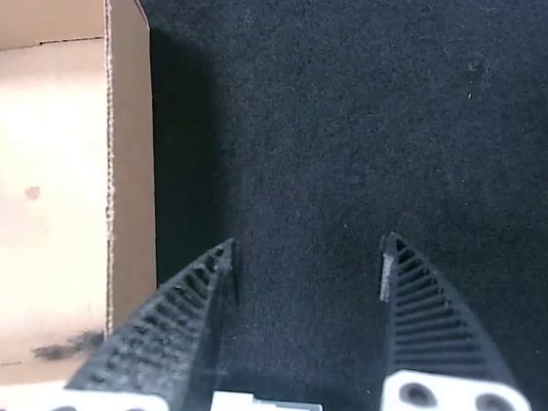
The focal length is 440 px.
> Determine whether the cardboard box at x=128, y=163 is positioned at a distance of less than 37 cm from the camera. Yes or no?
Yes
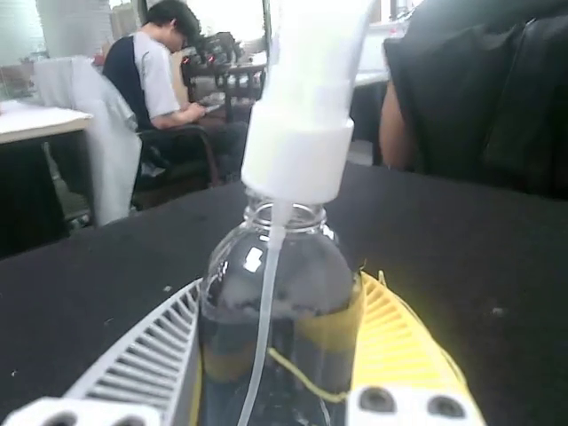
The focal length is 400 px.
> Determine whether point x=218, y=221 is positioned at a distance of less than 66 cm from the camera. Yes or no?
Yes
